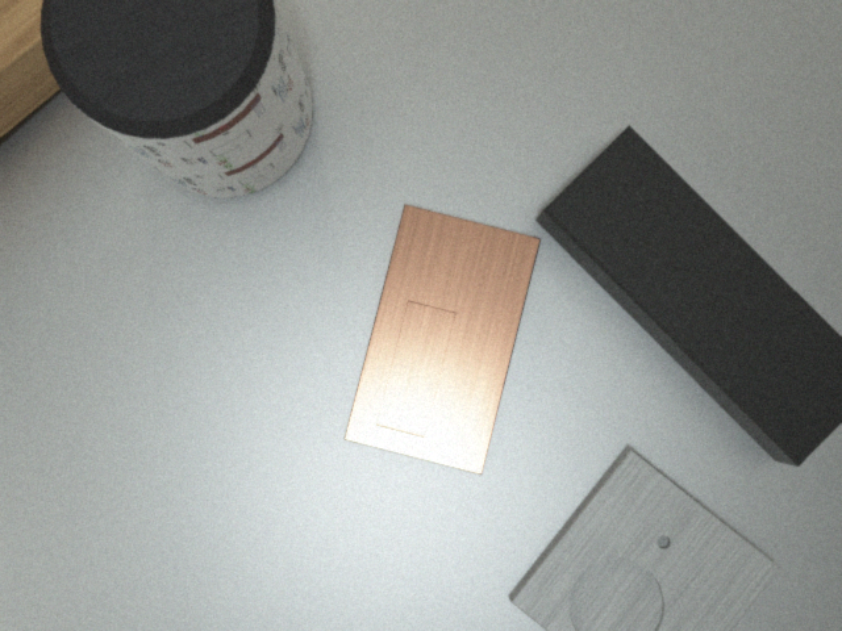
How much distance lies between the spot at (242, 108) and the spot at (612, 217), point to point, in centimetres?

14.5

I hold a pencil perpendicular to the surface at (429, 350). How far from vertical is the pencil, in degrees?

0

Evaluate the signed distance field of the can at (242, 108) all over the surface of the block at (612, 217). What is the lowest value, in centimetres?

9.1

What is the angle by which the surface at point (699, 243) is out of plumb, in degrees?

90

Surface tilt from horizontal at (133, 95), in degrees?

0

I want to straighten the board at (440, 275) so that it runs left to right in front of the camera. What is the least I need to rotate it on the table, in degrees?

76

